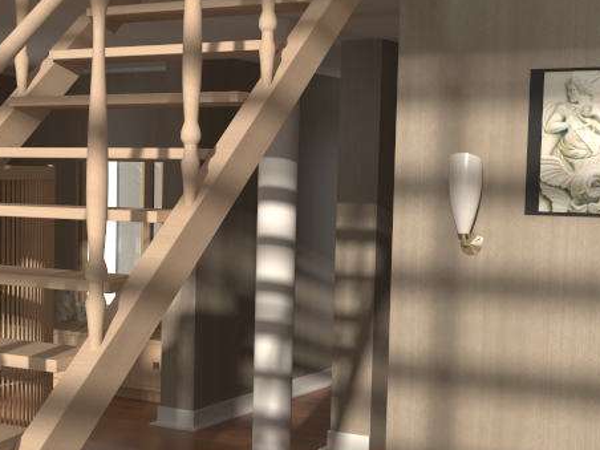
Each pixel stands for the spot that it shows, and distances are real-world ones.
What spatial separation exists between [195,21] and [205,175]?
42cm

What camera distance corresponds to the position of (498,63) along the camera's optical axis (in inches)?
164

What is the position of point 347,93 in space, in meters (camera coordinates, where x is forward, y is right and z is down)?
(6.88, 0.26, -0.75)

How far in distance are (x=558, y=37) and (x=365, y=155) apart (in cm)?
282

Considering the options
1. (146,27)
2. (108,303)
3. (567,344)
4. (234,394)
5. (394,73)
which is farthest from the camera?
(108,303)

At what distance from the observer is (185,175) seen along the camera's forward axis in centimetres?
312

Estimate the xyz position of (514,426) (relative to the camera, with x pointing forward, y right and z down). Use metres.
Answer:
(4.17, 0.74, 0.70)

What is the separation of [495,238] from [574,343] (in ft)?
1.45

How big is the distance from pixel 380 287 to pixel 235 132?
145 inches

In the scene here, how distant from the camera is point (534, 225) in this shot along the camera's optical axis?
4128 mm

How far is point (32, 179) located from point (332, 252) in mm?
5178

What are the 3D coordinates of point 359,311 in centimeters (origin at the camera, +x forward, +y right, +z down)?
(689, 34, 50)

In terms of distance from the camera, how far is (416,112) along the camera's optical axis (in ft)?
14.1

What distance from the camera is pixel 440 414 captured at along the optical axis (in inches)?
169

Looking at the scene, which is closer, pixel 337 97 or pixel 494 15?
pixel 494 15

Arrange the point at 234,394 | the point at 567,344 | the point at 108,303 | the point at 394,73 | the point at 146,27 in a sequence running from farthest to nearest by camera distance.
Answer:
the point at 108,303 > the point at 234,394 > the point at 394,73 > the point at 146,27 > the point at 567,344

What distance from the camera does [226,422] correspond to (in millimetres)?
7650

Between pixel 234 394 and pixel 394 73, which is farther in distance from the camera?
pixel 234 394

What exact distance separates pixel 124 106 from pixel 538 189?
56.2 inches

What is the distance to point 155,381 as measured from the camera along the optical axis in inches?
320

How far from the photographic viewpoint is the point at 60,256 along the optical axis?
9.16m

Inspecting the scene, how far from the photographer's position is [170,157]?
328 centimetres

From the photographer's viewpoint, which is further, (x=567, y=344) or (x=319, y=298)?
(x=319, y=298)
